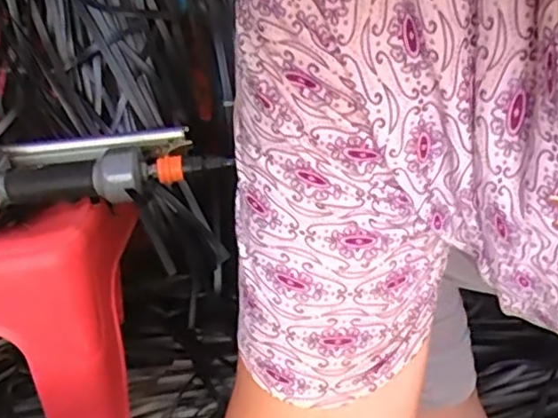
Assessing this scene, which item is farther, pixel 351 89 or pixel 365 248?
pixel 365 248

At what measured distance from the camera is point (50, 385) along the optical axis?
1.936 feet

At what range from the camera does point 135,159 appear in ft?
2.009

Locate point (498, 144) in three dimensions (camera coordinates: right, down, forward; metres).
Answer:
(0.072, -0.021, 0.212)

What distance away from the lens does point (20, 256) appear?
550mm

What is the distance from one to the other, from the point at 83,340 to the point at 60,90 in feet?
0.975

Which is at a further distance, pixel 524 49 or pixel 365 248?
pixel 365 248

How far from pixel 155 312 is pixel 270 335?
0.767m

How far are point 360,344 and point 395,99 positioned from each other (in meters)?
0.112

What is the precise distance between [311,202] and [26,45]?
1.979 feet

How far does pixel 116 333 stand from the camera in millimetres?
636

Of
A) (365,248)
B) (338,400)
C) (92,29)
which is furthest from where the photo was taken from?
(92,29)

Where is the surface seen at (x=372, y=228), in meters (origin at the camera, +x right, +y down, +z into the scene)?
(0.037, 0.008, 0.253)

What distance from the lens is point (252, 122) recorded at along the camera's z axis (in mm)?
255

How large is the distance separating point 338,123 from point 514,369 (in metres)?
0.634

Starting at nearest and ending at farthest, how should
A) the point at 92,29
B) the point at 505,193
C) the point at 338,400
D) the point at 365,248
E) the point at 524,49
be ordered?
1. the point at 524,49
2. the point at 505,193
3. the point at 365,248
4. the point at 338,400
5. the point at 92,29

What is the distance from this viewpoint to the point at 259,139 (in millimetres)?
255

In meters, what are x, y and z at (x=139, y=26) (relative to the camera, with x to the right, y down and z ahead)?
(-0.157, -0.205, 0.724)

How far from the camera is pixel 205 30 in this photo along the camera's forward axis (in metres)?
0.794

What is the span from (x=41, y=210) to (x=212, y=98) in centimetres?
28.5

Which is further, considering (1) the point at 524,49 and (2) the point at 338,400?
(2) the point at 338,400

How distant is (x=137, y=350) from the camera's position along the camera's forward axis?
0.850 m

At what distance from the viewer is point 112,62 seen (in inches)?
28.80
